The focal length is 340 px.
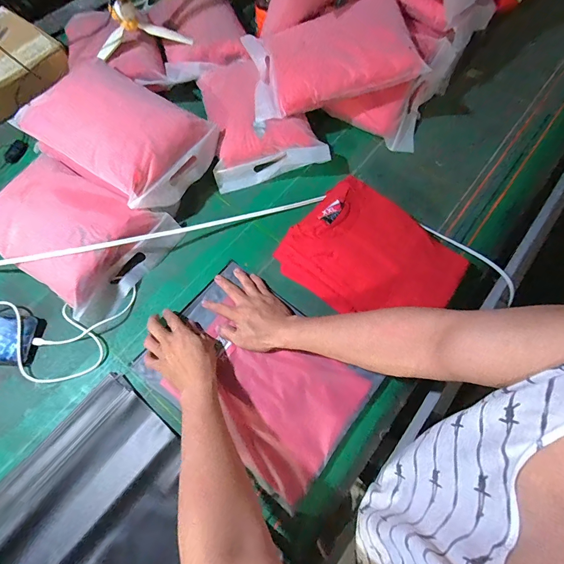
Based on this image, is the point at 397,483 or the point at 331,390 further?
the point at 331,390

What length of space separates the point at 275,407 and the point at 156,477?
0.204 meters

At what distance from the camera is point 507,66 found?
93.4 cm

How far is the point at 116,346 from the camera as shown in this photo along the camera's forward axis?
1.918ft

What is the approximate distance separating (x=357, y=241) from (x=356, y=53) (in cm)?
38.3

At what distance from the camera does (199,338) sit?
54.2 centimetres

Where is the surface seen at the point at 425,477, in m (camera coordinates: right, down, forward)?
(0.157, 0.215, 0.375)

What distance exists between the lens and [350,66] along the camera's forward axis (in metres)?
0.665

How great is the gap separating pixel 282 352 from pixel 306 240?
19.4 cm

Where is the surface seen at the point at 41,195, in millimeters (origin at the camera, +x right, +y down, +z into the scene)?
(-414, -148, 588)

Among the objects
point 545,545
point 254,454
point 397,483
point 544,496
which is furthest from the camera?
point 254,454

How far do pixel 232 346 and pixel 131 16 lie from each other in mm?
731

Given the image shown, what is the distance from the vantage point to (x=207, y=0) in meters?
0.802

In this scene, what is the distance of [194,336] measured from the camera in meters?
0.538

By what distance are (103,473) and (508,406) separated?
1.792ft

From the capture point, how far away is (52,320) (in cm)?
59.6

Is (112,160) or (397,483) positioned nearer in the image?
(397,483)

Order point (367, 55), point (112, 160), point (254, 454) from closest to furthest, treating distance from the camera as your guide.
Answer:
point (254, 454) → point (112, 160) → point (367, 55)

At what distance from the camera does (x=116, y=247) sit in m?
0.584

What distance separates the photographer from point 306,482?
49.9 cm

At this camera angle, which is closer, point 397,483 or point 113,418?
point 397,483

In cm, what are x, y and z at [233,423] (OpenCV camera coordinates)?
(-7.6, 21.9, 53.0)

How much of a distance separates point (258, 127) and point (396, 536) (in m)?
0.678
